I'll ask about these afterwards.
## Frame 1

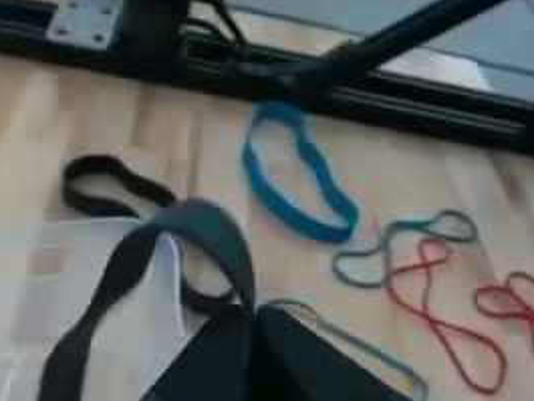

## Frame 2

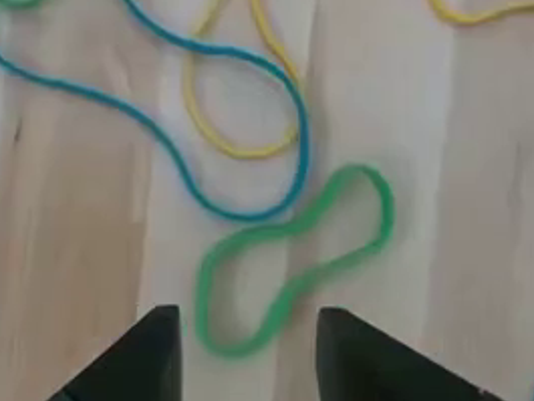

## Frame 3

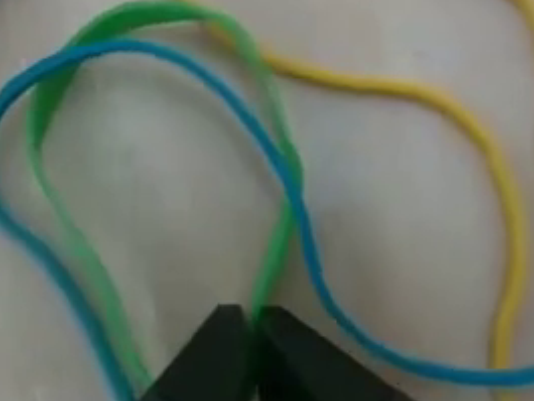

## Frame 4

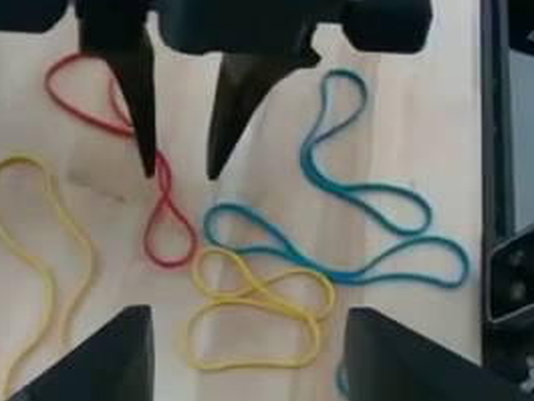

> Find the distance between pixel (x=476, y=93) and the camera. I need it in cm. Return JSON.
{"value_cm": 43.5}
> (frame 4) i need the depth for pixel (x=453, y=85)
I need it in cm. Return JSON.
{"value_cm": 43.4}
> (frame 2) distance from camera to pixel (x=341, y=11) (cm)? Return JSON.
{"value_cm": 20.2}
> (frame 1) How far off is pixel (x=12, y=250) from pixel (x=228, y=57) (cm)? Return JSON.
{"value_cm": 28.4}
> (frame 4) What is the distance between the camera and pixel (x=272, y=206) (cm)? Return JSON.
{"value_cm": 35.2}
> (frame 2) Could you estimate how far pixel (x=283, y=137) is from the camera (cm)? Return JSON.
{"value_cm": 19.7}
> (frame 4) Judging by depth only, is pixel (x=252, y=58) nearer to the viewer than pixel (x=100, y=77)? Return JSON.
{"value": true}
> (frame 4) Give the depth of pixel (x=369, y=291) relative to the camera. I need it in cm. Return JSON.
{"value_cm": 34.3}
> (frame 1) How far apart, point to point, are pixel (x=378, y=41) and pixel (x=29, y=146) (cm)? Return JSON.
{"value_cm": 28.8}
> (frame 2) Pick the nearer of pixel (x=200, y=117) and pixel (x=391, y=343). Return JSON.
{"value": "pixel (x=391, y=343)"}
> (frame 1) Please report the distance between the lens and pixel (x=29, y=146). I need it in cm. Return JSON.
{"value_cm": 43.7}
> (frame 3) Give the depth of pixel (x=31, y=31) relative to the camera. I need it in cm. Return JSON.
{"value_cm": 11.1}
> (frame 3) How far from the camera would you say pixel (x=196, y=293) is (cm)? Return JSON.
{"value_cm": 10.8}
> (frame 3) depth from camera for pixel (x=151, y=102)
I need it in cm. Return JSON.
{"value_cm": 11.1}
